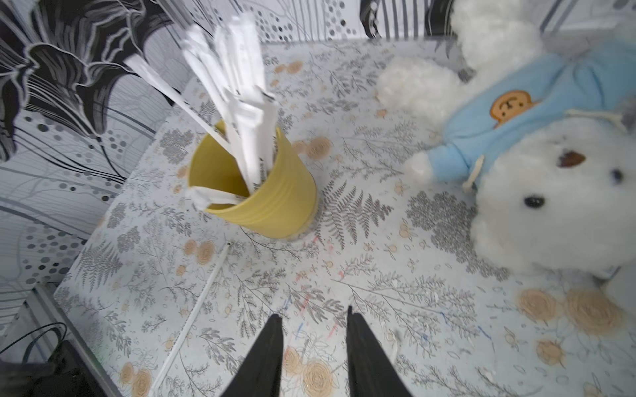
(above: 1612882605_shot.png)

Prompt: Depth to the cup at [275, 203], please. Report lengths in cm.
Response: 23 cm.

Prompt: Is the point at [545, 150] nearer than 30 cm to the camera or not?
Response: Yes.

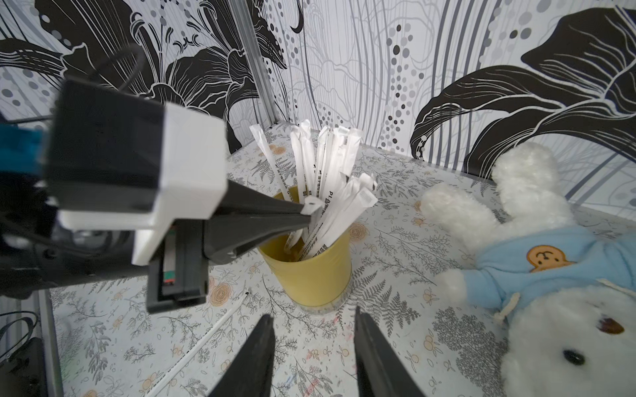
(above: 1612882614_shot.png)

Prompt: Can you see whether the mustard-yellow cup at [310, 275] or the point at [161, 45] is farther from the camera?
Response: The point at [161, 45].

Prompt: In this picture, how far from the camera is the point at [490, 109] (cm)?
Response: 41 cm.

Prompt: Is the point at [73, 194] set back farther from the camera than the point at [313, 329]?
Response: No.

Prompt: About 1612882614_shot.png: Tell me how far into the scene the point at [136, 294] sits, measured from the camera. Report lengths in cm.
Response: 43 cm.

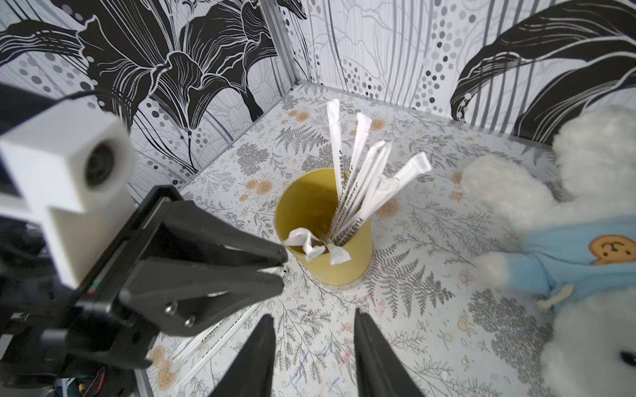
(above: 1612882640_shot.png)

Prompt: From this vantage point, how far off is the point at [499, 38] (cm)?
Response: 37 cm.

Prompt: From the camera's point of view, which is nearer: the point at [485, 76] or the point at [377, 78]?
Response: The point at [485, 76].

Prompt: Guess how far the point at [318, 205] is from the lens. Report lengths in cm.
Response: 34 cm.

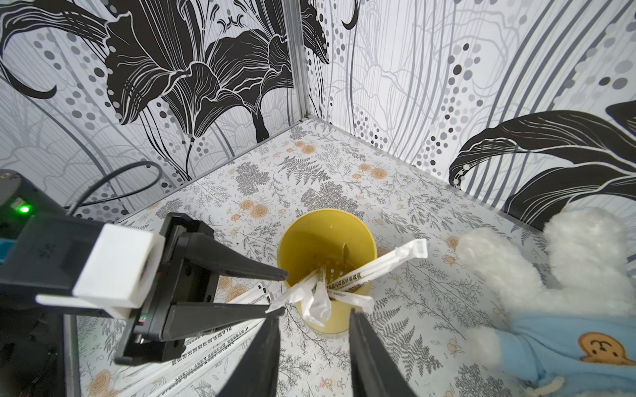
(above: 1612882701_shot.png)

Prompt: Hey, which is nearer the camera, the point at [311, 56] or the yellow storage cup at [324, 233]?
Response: The yellow storage cup at [324, 233].

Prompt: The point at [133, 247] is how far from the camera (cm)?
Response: 10 cm.

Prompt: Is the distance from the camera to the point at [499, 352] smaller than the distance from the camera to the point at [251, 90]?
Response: Yes.

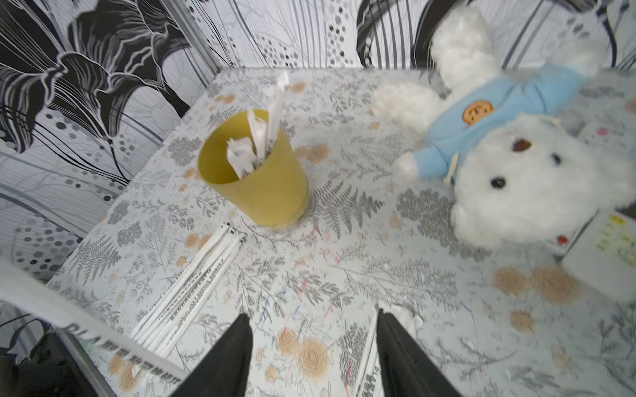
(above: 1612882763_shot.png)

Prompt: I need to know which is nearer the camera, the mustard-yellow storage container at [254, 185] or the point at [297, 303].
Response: The mustard-yellow storage container at [254, 185].

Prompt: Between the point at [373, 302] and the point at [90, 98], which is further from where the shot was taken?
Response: The point at [90, 98].

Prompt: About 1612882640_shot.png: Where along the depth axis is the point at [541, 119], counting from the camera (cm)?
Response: 39 cm.

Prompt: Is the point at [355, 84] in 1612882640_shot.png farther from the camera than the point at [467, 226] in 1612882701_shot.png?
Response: Yes.

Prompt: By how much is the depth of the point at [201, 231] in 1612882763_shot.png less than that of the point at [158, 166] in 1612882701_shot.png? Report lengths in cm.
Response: 17 cm.

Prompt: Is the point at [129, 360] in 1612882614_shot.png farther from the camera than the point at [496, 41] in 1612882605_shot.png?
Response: Yes.

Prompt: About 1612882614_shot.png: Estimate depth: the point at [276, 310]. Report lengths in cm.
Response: 36 cm.

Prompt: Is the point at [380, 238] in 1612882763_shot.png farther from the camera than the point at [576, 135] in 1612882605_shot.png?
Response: Yes.

